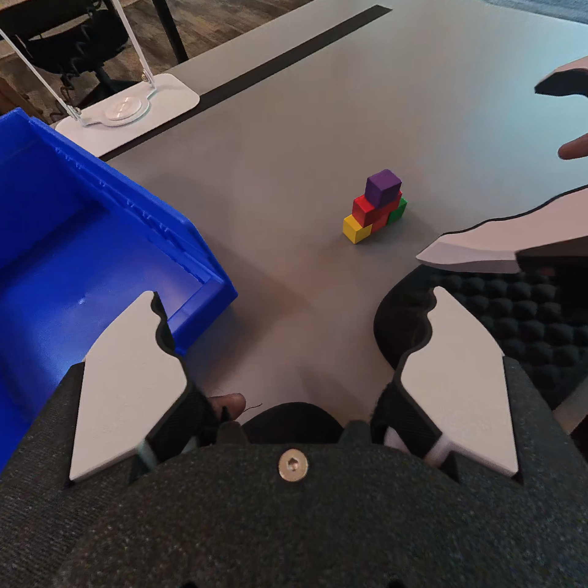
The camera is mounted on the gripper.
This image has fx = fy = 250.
From the viewpoint of this photo, the surface at (115,381) is 7.2 centimetres away.
The estimated depth of the surface at (61,27) from the camera is 162.4 centimetres.
The additional distance from the camera to the surface at (277,183), beyond the surface at (562,364), is 13.9 centimetres.
Of the two, the surface at (61,307) and the surface at (420,285), the one nearest the camera is the surface at (420,285).
